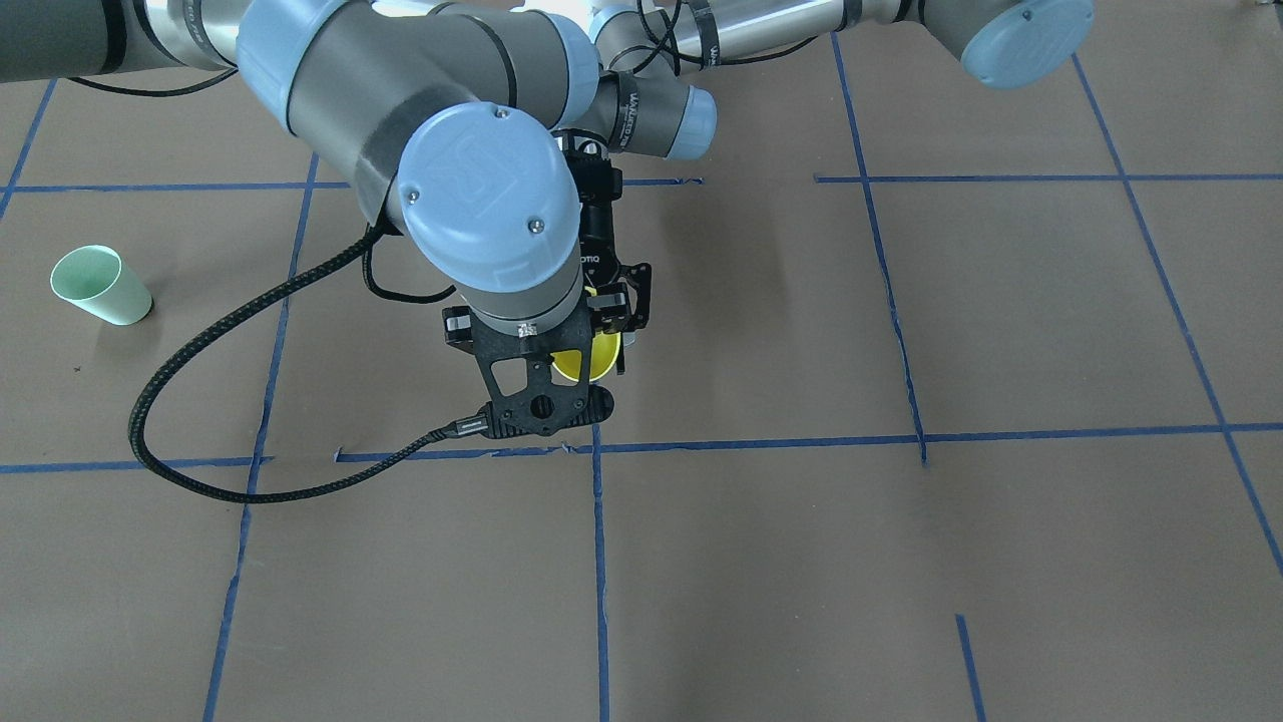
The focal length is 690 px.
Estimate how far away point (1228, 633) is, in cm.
78.0
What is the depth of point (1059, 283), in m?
0.964
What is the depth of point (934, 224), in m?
0.997
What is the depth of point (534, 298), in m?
0.359
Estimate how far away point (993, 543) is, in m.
0.812
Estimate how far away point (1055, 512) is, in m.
0.823
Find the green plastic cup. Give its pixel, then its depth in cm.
(94, 278), 85.5 cm
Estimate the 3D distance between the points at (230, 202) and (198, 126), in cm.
15.2
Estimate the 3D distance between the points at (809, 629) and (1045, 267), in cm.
61.2
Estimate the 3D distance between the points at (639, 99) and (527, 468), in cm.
42.9
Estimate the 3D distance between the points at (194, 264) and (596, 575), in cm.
67.1
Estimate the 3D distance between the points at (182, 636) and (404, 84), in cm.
69.0
